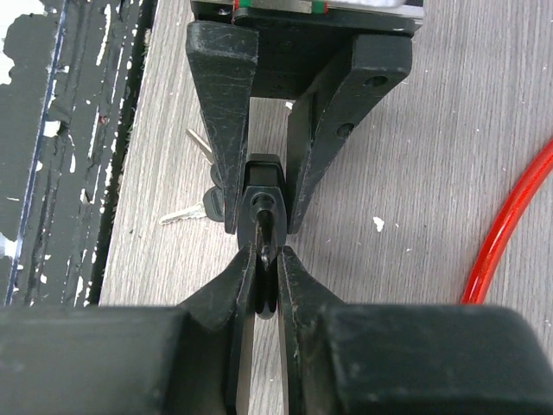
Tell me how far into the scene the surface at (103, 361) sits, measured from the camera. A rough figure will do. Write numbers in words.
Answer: thirty-one millimetres
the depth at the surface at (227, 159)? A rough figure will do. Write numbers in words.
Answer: one hundred fifty-one millimetres
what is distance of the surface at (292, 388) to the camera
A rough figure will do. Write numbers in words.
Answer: sixty-seven millimetres
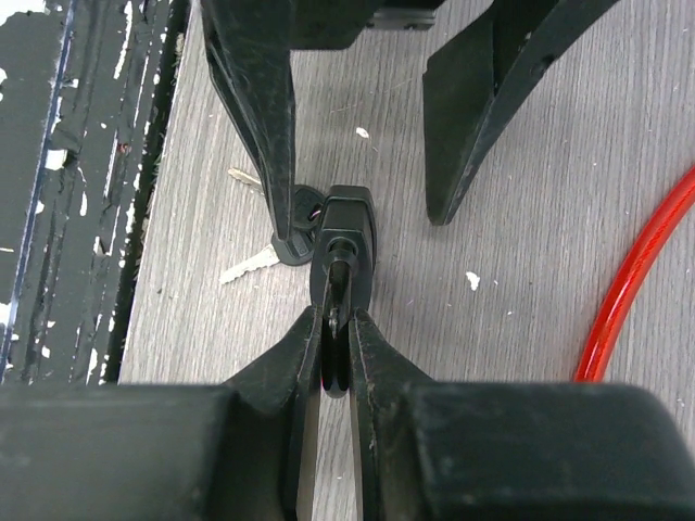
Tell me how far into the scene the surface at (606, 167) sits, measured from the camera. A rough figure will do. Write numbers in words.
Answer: two hundred forty-two millimetres
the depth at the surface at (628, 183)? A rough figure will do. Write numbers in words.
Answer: two hundred forty-one millimetres
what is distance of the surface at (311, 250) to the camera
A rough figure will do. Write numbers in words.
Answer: two hundred forty-two millimetres
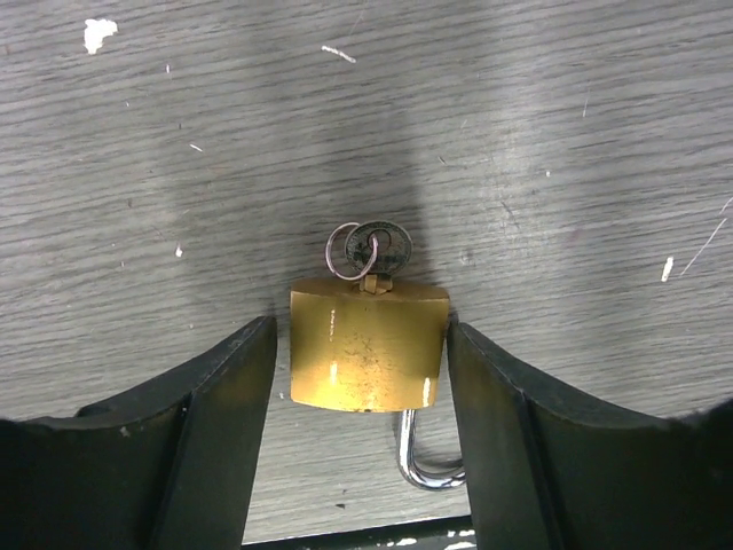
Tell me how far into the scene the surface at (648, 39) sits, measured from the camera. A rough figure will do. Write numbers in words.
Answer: one hundred twenty-three millimetres
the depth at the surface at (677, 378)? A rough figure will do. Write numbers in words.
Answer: one hundred sixty-two millimetres
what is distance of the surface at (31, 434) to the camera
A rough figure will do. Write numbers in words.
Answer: forty-one millimetres
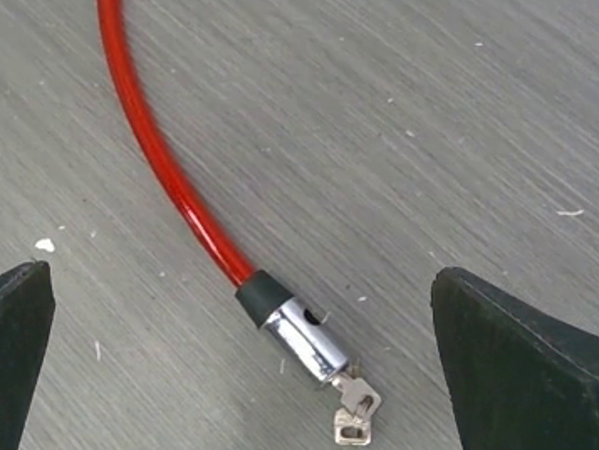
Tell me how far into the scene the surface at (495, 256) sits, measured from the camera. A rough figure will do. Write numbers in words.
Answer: three hundred thirty-six millimetres
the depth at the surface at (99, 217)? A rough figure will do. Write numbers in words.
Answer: three hundred fifty-one millimetres
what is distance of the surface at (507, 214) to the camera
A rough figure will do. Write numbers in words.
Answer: three hundred forty millimetres
